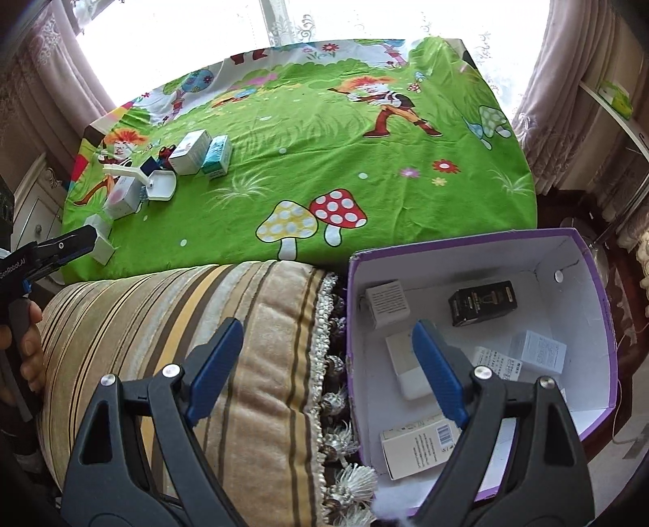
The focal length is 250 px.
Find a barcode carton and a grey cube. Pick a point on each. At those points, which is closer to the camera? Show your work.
Barcode carton: at (422, 446), depth ≈ 17.6 cm
Grey cube: at (385, 302), depth ≈ 26.5 cm
Depths: 17.6 < 26.5
Closer: barcode carton
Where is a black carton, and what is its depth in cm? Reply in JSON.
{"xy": [482, 302], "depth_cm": 25.0}
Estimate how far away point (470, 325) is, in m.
0.274
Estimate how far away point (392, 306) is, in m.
0.262
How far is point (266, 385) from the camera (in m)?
0.121
